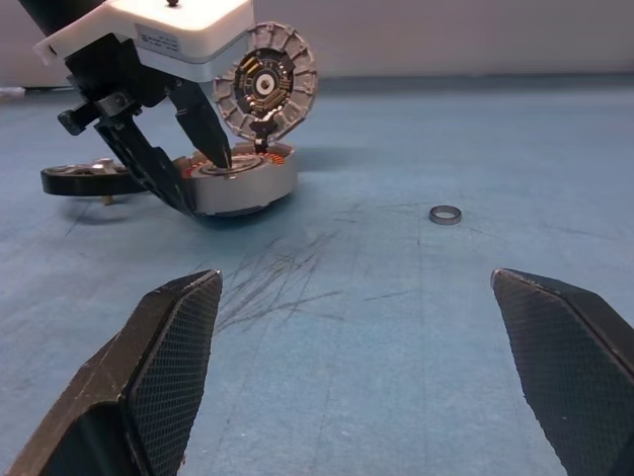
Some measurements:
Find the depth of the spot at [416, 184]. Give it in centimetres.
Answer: 33.0 cm
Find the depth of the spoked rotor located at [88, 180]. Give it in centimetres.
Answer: 29.4 cm
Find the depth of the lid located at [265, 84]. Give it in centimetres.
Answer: 33.3 cm
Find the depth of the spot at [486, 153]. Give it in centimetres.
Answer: 37.2 cm
